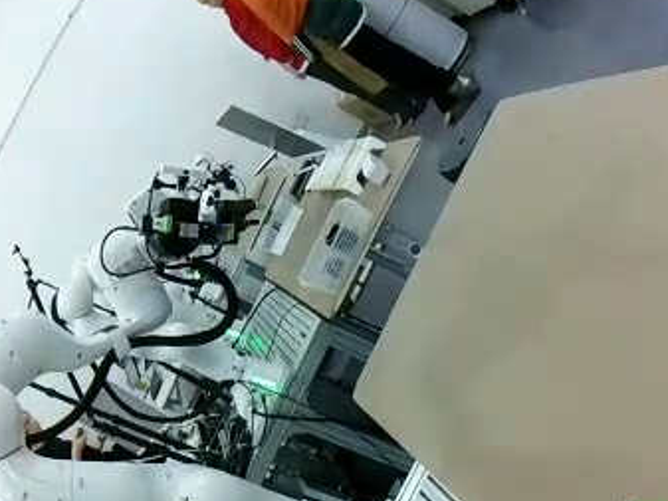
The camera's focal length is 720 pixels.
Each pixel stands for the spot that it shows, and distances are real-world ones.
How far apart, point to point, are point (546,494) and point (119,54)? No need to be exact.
approximately 3.9 meters
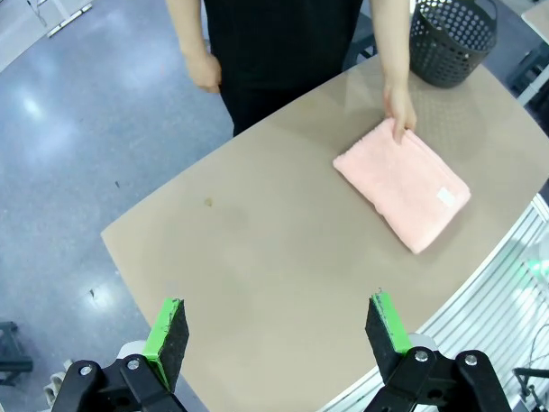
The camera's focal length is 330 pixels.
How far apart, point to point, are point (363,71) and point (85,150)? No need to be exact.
approximately 1.7 meters
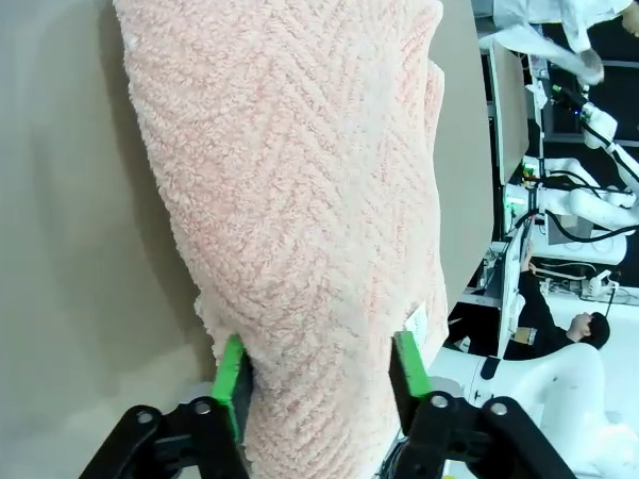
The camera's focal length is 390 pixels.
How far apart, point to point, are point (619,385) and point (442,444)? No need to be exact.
approximately 3.1 meters
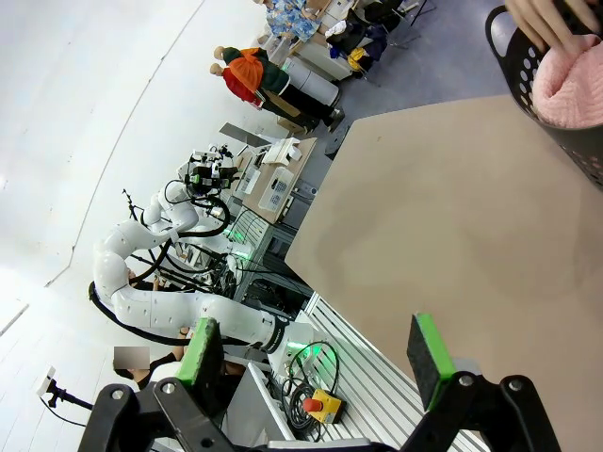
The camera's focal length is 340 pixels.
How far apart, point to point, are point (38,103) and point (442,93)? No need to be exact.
approximately 4.5 meters
